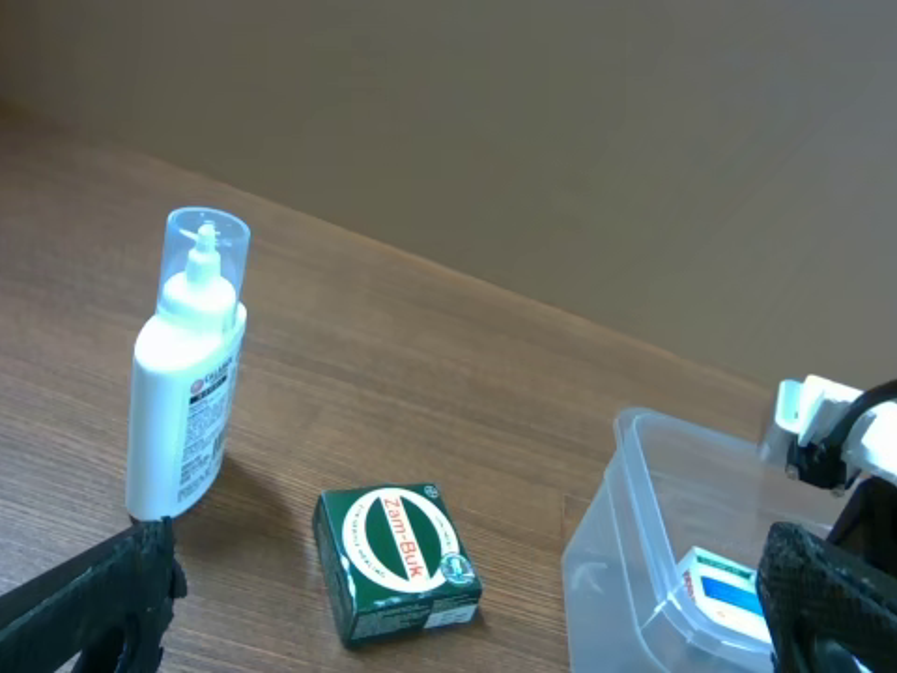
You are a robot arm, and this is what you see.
**Question:** How far does the hand have to reach forward to get level with the white bottle? A rough figure will do.
**Answer:** 14 centimeters

**Question:** how far is the dark green Zam-Buk box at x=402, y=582 in front of gripper along the direction its pointing
A rough figure will do.
**Answer:** 12 centimeters

**Question:** Check the wrist cam and decide if the hand goes up or down to aim at the dark green Zam-Buk box.
**Answer:** Down

**Question:** Which way should the end effector shift to line up with the dark green Zam-Buk box, left or right?
**Answer:** Left

**Question:** Quick one: is the white bottle leftward of the tool tip?
**Answer:** Yes

